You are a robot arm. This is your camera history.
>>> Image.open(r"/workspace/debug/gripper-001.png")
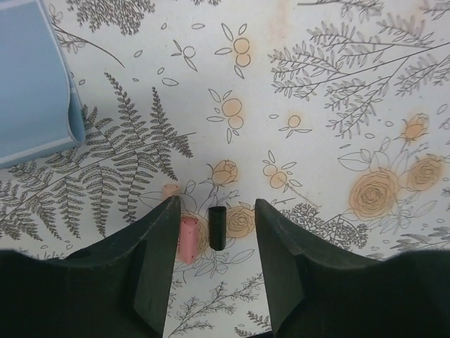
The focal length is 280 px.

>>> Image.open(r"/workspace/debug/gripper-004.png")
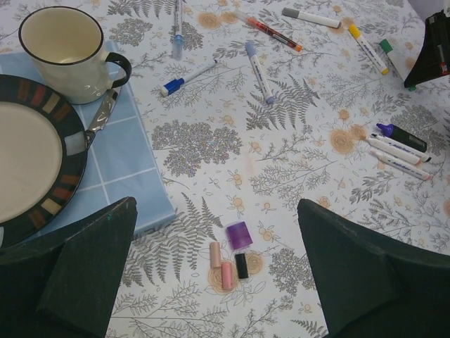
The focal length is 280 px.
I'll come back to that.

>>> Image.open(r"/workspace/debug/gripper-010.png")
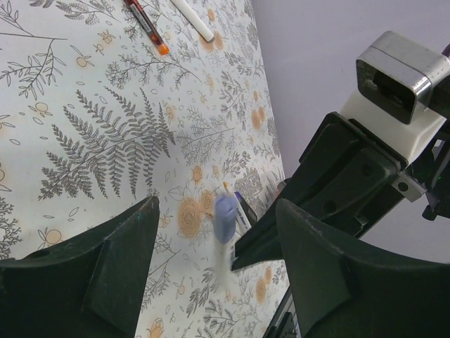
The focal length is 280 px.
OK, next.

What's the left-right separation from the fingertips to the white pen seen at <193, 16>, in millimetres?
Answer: 36 mm left, roughly.
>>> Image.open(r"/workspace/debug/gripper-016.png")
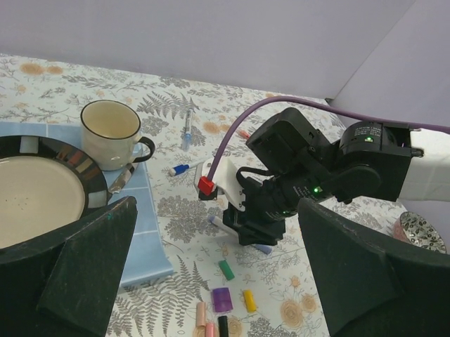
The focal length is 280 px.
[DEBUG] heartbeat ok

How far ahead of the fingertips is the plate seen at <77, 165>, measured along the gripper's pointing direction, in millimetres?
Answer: 199 mm from the fingertips.
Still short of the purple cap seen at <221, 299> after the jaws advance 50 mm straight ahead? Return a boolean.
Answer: False
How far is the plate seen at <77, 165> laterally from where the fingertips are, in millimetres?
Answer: It's 223 mm left.
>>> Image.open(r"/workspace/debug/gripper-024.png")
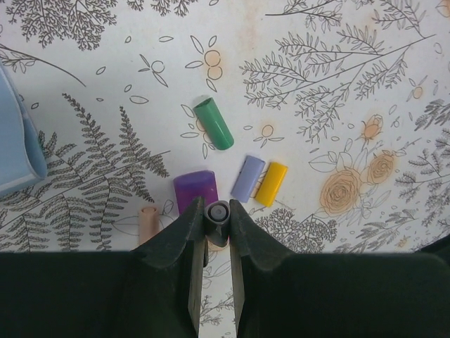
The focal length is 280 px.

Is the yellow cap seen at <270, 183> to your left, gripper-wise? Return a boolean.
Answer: False
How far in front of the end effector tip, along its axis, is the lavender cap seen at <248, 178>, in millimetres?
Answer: It's 33 mm.
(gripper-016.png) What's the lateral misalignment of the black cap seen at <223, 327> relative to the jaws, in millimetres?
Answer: Maybe 7 mm right.
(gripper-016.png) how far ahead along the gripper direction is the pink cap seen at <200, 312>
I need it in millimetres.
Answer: Roughly 9 mm ahead of the tips.
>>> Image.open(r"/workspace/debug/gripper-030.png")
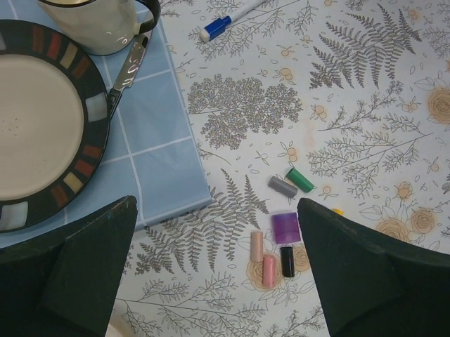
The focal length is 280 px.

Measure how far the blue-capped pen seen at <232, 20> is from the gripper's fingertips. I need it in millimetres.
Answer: The gap is 264 mm.
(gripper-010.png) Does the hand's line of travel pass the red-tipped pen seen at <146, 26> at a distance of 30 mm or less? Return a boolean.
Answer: False
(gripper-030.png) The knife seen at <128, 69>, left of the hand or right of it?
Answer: Left for the knife seen at <128, 69>.
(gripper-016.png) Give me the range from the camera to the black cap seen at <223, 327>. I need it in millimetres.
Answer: About 378 mm from the camera.
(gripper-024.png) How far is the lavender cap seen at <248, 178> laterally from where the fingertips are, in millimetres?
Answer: 20 mm right.
